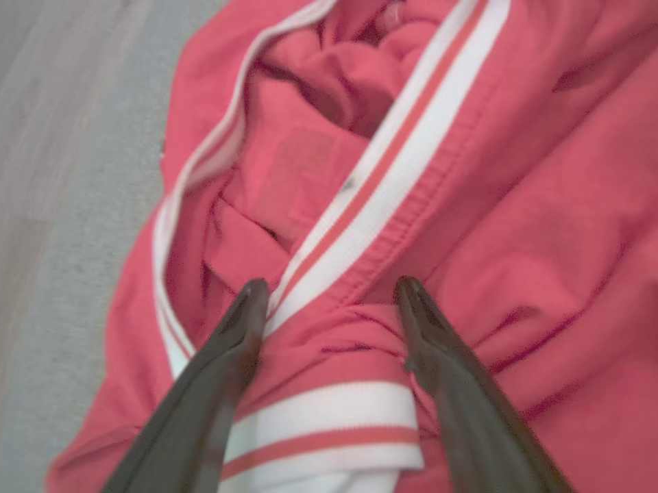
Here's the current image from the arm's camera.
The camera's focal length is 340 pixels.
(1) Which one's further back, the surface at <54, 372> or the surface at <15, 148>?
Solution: The surface at <15, 148>
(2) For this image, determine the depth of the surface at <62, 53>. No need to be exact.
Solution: 779 millimetres
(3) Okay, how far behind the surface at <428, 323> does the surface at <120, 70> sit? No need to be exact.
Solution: 647 millimetres
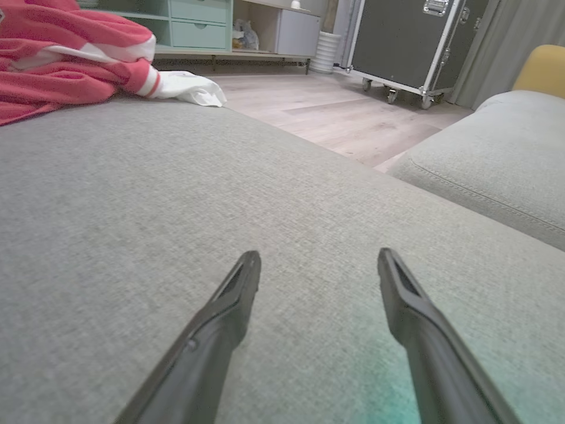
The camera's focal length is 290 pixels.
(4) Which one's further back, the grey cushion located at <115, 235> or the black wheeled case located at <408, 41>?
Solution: The black wheeled case
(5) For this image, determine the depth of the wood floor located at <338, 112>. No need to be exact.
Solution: 1929 millimetres
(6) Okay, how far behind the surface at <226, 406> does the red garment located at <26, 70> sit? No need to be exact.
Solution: 174 millimetres
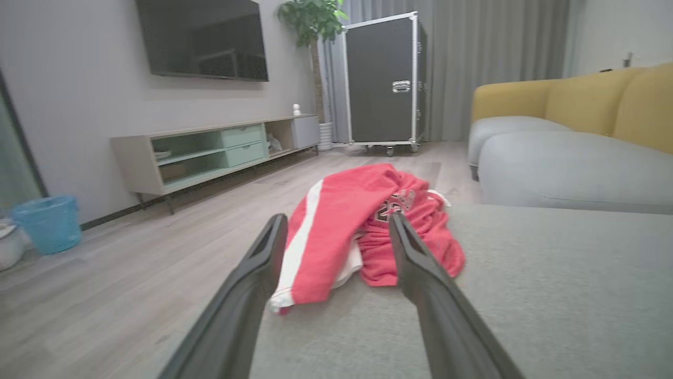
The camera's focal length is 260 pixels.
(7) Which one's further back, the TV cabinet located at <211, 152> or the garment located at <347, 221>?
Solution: The TV cabinet
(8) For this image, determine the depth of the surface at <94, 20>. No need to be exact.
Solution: 1411 millimetres
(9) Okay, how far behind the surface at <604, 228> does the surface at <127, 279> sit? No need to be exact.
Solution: 673 millimetres
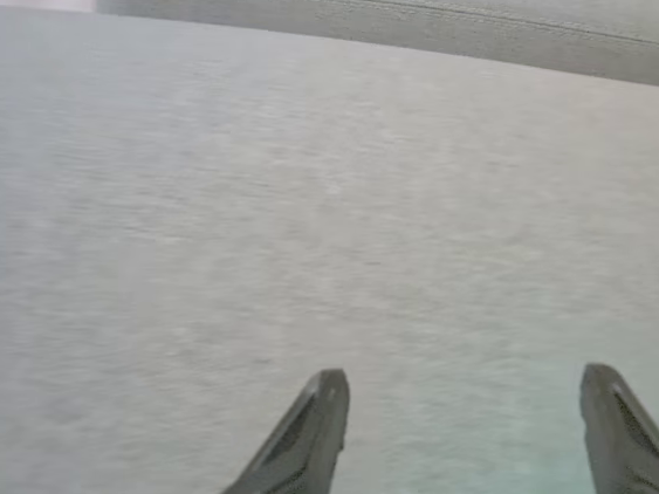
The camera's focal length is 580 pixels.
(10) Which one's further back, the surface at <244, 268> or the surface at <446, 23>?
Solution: The surface at <446, 23>
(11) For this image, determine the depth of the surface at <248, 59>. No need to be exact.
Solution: 309 millimetres
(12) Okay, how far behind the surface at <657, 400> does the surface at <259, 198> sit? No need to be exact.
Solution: 68 millimetres
